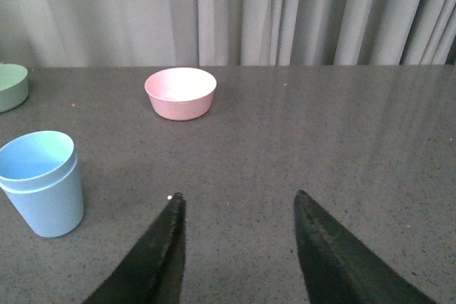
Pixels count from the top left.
Relative to the pink bowl at column 180, row 92, is the cup closer to or farther from the camera? Closer
So in this shot, is the cup right or left of the pink bowl at column 180, row 92? Left
Which direction in the image, down or up, should the pink bowl at column 180, row 92 be moved toward the cup? Down
